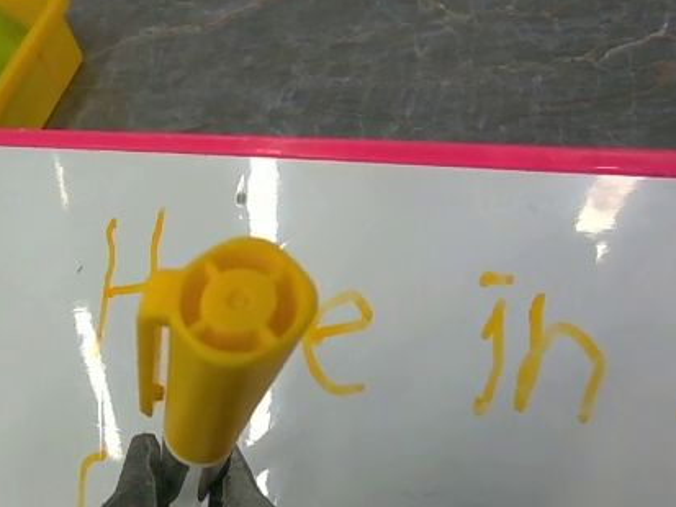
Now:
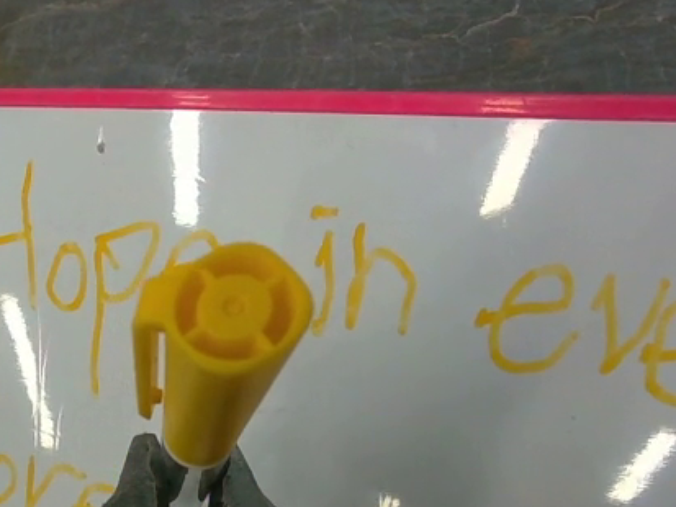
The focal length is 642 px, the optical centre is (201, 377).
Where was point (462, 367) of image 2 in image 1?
[658, 464]
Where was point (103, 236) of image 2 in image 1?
hidden
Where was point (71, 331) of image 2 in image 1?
hidden
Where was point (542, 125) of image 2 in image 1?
out of view
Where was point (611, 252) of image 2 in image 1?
out of view
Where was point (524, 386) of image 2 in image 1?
out of view
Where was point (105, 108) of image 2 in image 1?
[248, 157]
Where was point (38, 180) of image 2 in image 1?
[169, 230]
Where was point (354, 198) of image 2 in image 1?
[534, 266]
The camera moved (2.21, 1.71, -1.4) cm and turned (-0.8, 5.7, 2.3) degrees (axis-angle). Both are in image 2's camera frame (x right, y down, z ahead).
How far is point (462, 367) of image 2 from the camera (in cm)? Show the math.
In image 1: (658, 464)
Lens distortion: small
With the camera's turn undone = (658, 464) rotated by (0.8, -5.7, -2.3) degrees = (570, 434)
Disparity in x = 570 - 462 = 108 px
Pixels from centre = 570 - 201 = 369 px
Depth = (focal length * move right - pixels from centre * move ahead) / disparity = (642 * 2.21 - 369 * (-1.4)) / 108 = (1418.82 - (-516.6)) / 108 = 1935.42 / 108 = 17.9 cm
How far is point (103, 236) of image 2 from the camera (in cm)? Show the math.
In image 1: hidden, so can't triangulate
Depth ~ 20.5 cm
